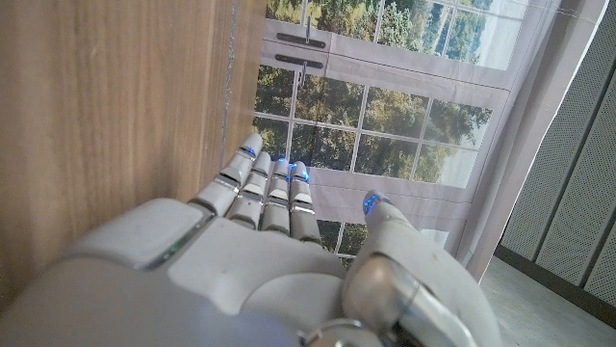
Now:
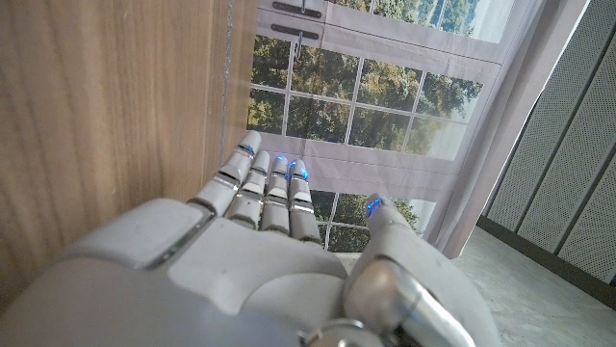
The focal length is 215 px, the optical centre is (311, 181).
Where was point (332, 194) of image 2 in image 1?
[338, 224]
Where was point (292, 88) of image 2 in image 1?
[295, 116]
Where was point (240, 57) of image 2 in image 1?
[242, 87]
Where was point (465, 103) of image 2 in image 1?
[474, 129]
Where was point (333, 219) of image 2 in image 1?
[339, 250]
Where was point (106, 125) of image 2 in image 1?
[56, 185]
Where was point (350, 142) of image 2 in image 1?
[356, 169]
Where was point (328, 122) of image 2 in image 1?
[333, 150]
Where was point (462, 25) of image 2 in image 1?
[467, 53]
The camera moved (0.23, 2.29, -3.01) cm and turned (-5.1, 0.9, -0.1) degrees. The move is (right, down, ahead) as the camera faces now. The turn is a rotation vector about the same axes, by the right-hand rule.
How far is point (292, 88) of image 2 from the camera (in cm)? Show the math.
In image 1: (295, 116)
Lens distortion: small, but non-square pixels can throw off triangulation
Depth by eye ≈ 60.2 cm
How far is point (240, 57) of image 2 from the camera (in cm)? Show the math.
In image 1: (242, 87)
Lens distortion: small, but non-square pixels can throw off triangulation
Depth by eye ≈ 41.8 cm
